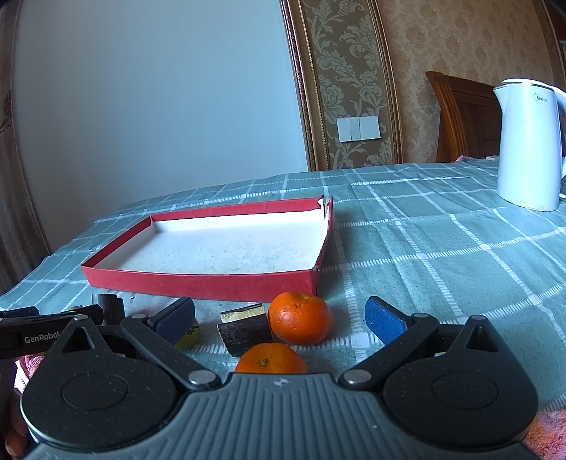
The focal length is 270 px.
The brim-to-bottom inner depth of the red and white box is 3.2 cm.
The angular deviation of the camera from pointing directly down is 67 degrees.
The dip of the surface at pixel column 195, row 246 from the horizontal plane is 1 degree.
